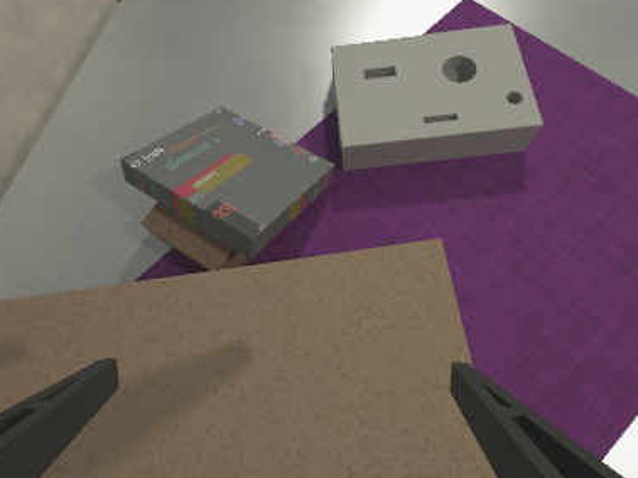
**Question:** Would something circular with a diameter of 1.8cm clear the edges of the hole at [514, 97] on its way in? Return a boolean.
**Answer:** False

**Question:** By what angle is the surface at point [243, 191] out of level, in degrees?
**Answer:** 26°

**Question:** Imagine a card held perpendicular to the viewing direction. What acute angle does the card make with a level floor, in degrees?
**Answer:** 21°

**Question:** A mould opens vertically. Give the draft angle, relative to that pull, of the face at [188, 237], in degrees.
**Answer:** 90°

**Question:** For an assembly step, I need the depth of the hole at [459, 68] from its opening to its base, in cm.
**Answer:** 1.3cm

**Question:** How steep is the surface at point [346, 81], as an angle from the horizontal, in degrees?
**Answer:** 0°

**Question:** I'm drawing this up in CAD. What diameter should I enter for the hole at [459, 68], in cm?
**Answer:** 2.4cm

